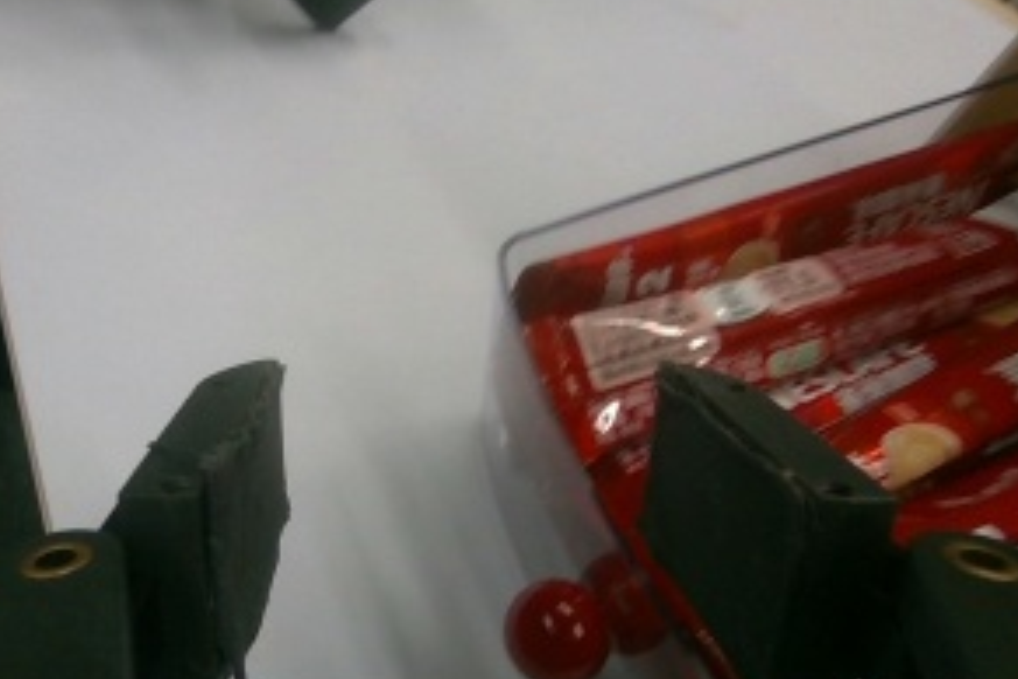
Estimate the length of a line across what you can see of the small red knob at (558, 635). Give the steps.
Physical span ~ 1.6 cm
Endpoints: (505, 635), (606, 635)
Apparent span = 606 - 505 = 101 px
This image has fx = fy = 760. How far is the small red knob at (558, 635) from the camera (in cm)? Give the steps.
Distance = focal length * physical span / apparent span = 760 * 1.6 / 101 = 12.0 cm
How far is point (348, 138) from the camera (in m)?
0.248
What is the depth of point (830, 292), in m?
0.145
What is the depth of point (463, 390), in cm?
19.3
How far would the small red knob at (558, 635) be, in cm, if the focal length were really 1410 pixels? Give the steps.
Distance = focal length * physical span / apparent span = 1410 * 1.6 / 101 = 22.3 cm
